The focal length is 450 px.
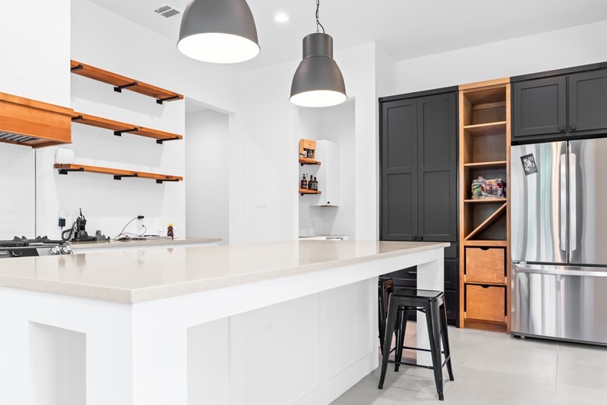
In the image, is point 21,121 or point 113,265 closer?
point 113,265

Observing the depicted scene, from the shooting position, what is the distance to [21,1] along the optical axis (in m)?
3.17

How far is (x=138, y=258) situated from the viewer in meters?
1.68

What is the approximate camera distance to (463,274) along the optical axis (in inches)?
183

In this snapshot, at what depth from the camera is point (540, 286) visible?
408 centimetres

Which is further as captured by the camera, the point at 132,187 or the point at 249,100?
the point at 249,100

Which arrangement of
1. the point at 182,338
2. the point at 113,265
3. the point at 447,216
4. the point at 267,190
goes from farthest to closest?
the point at 267,190 → the point at 447,216 → the point at 113,265 → the point at 182,338

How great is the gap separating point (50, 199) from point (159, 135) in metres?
1.20

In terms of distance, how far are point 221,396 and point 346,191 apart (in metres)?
5.56

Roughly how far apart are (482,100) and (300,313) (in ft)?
12.6

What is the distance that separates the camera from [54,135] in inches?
127

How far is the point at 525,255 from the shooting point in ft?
13.7

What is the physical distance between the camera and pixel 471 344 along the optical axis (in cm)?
394

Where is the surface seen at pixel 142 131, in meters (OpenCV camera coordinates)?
(-1.51, -0.66, 4.25)

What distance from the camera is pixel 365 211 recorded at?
520 centimetres

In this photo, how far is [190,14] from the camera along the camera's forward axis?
1932 mm

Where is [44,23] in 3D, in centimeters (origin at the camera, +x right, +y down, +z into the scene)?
(-187, -129, 329)

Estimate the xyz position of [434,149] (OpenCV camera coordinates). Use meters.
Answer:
(1.39, -0.55, 4.91)

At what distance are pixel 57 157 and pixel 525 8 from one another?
174 inches

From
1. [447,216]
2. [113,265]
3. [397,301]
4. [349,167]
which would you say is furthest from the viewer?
[349,167]

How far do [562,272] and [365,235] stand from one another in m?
1.97

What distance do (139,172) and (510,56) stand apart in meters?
4.17

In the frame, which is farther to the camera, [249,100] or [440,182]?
[249,100]
